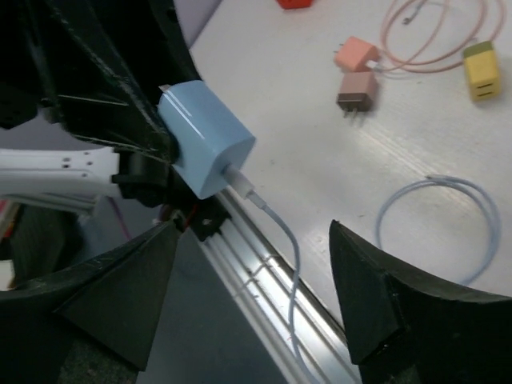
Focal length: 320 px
Does the right side of the frame lie nearer to the yellow plug at pixel <481, 62> than the left side does?
Yes

From the camera's view, which side of the yellow plug at pixel <481, 62> faces away from the light blue plug at pixel <216, 142>, right or left, so a sideways reach there won't hit the light blue plug at pixel <216, 142>?
Right

If the photo is cropped starting at the lower edge, would the light blue plug at pixel <216, 142> be removed before the yellow plug at pixel <481, 62>?
Yes

If the only one of the yellow plug at pixel <481, 62> and the light blue plug at pixel <216, 142> left unmoved is the one nearest the lens, is the yellow plug at pixel <481, 62> left unmoved?
No

